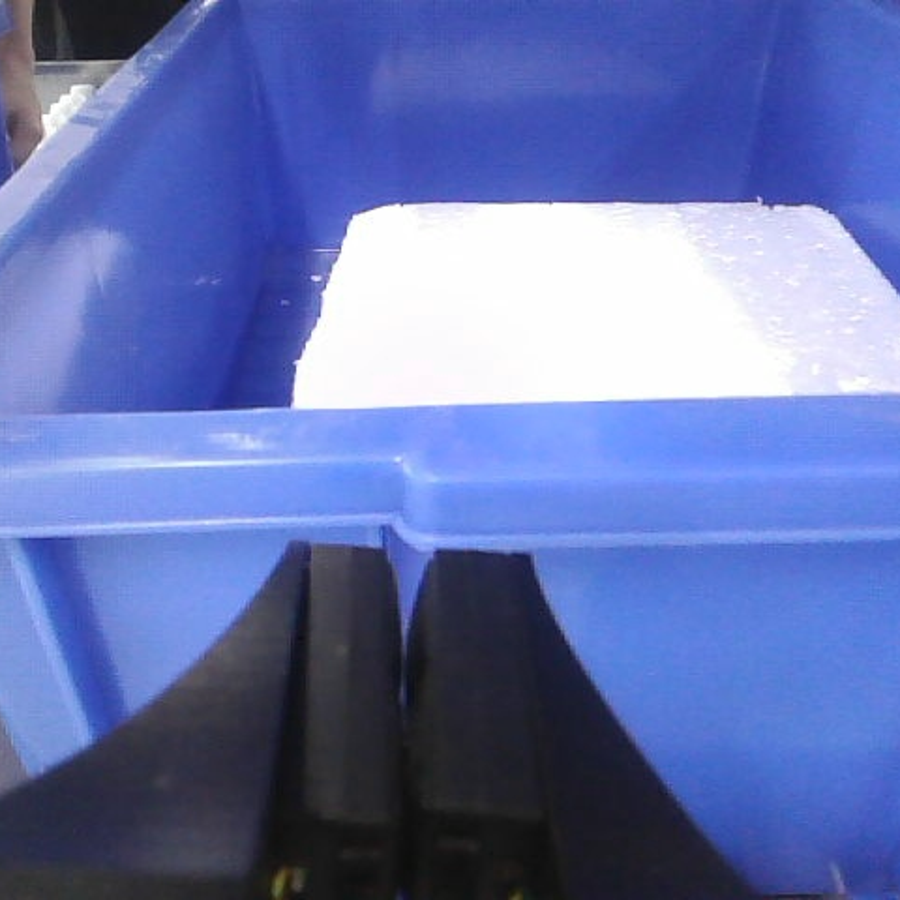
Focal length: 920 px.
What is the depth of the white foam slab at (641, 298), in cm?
39.1
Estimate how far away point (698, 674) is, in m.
0.20
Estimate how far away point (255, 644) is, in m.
0.09
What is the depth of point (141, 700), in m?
0.22
